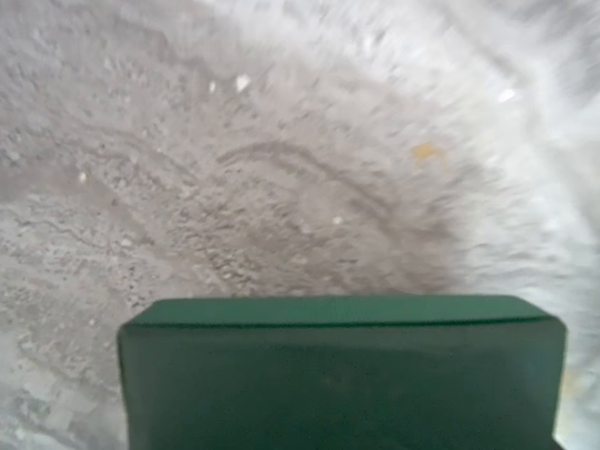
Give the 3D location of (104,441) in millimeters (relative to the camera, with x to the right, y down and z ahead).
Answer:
(-50, 52, 121)

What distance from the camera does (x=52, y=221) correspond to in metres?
0.12

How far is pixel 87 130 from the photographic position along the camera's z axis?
11.4 cm

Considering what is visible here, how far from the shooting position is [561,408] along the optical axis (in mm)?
119

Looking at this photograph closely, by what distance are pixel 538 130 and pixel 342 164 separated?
0.06 metres

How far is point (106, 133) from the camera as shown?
4.49 inches

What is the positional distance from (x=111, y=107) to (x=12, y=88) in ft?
0.08

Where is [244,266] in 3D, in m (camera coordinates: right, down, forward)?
(-0.014, 0.010, 0.117)

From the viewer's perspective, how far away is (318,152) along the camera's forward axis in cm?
11.4

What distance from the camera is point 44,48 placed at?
0.368 ft

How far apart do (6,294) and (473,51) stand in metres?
0.13

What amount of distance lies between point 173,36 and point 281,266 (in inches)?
2.38

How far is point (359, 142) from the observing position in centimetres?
11.3

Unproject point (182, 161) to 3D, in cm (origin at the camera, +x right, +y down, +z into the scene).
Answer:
(-2.9, -1.5, 11.4)

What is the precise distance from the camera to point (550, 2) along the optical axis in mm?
109

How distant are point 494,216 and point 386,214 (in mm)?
30

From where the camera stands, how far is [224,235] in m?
0.12

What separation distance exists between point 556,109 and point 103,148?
11.9 centimetres
